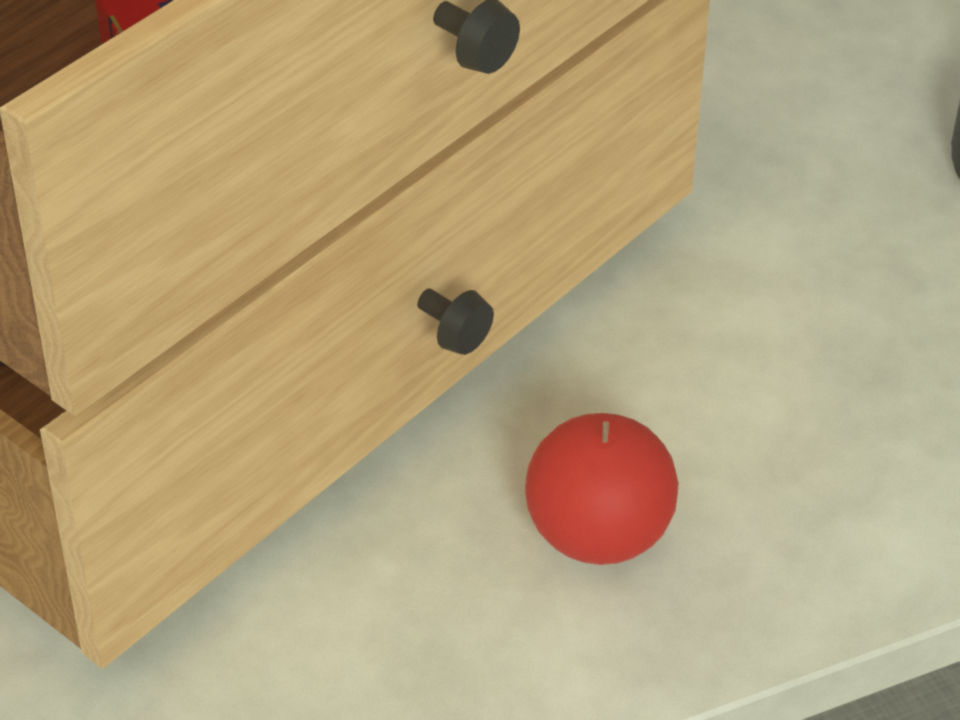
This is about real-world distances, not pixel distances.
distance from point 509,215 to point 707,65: 27 centimetres
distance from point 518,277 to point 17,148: 35 centimetres
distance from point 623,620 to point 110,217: 31 centimetres
